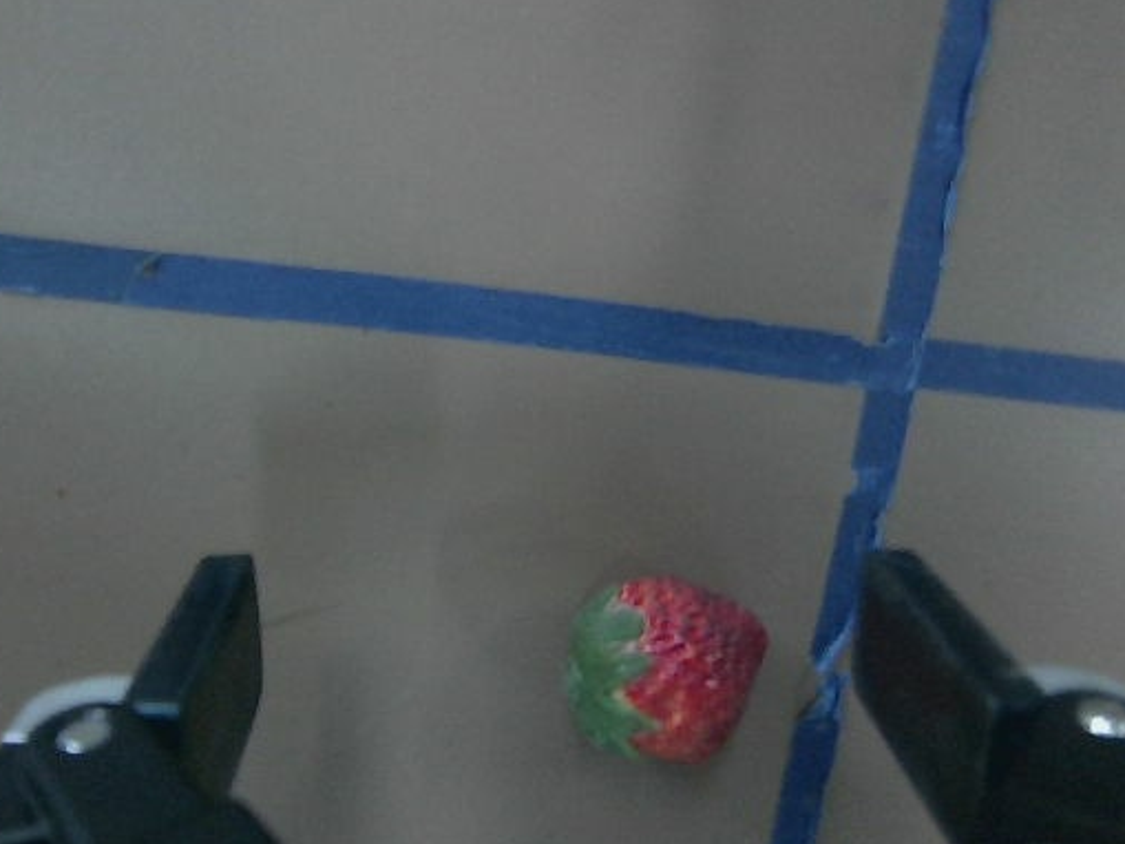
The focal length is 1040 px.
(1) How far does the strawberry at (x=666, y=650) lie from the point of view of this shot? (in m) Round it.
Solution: Approx. 0.18 m.
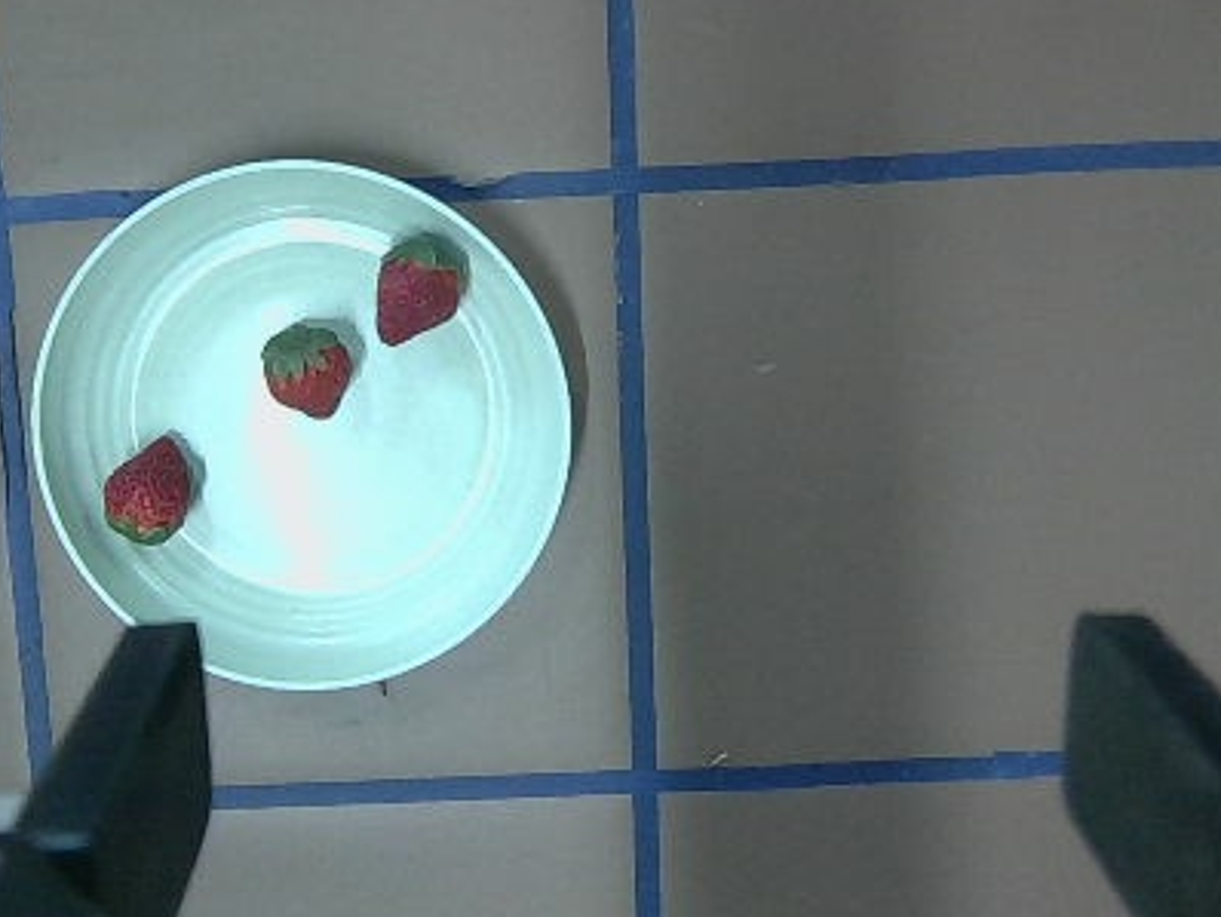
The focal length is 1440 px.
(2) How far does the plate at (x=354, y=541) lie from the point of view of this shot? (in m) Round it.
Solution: Approx. 0.55 m.
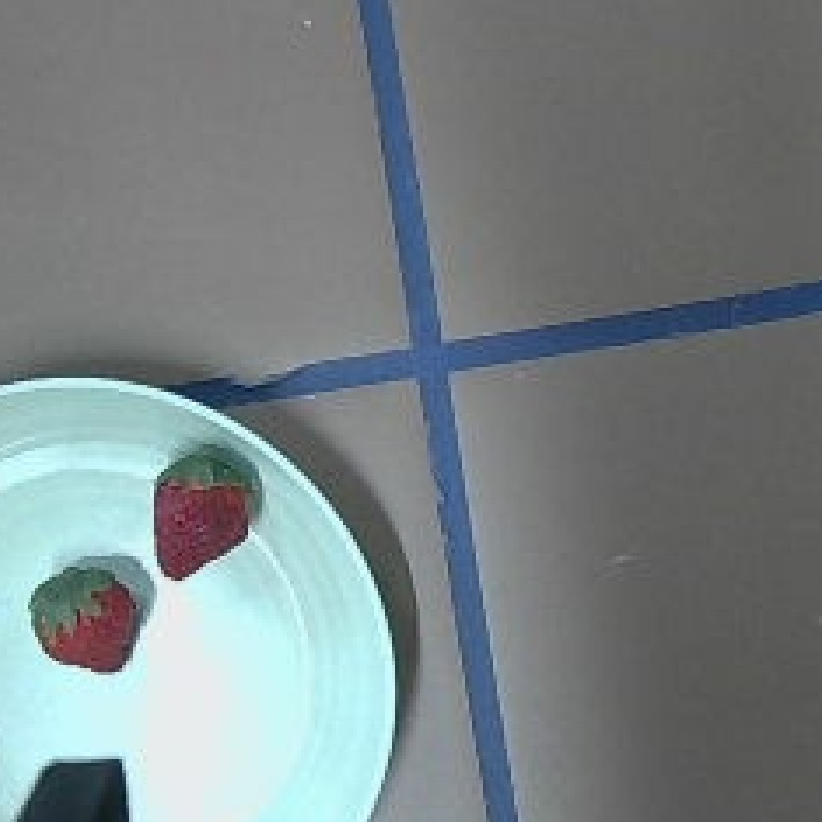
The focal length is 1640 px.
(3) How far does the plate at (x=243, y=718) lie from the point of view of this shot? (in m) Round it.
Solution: Approx. 0.53 m.
